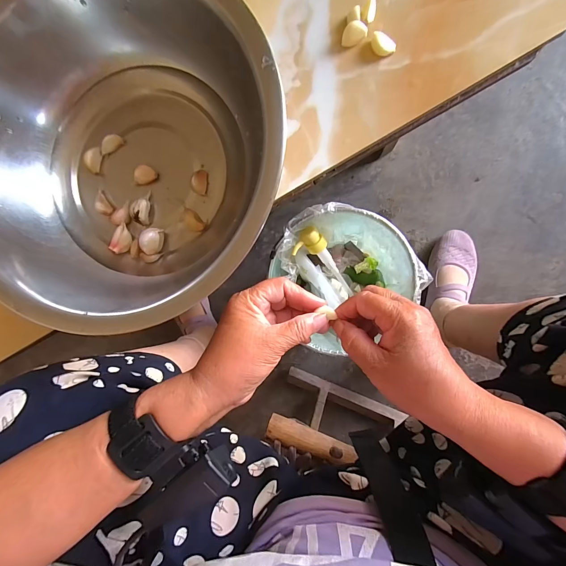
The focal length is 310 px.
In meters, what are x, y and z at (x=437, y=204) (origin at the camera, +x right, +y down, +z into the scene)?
(0.320, -0.162, 0.638)

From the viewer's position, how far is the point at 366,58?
0.939 ft

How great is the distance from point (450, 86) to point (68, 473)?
1.414 ft

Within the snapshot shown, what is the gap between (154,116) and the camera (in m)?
0.308

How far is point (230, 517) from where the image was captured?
1.052ft

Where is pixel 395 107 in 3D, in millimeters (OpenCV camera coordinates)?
(104, -163, 285)

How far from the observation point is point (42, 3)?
0.247 meters

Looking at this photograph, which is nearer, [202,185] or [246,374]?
[246,374]

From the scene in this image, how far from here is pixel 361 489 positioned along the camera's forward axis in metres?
0.305

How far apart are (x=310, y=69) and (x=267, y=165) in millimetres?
145

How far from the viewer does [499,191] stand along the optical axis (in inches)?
24.44

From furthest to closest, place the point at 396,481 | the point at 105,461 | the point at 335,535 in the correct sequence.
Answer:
the point at 396,481 > the point at 335,535 > the point at 105,461

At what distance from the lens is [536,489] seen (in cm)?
19.9

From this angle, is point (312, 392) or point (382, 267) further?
point (312, 392)

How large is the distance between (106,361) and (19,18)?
32.4cm

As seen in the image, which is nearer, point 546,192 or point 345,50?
point 345,50

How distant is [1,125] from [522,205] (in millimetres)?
807

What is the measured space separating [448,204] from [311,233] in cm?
34.7

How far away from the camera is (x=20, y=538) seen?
7.65 inches

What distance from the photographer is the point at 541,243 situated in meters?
0.613

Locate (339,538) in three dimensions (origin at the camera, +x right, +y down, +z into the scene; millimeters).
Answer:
(48, 217, 262)

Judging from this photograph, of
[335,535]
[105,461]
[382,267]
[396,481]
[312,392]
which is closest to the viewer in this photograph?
[105,461]

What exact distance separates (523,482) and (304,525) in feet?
0.601
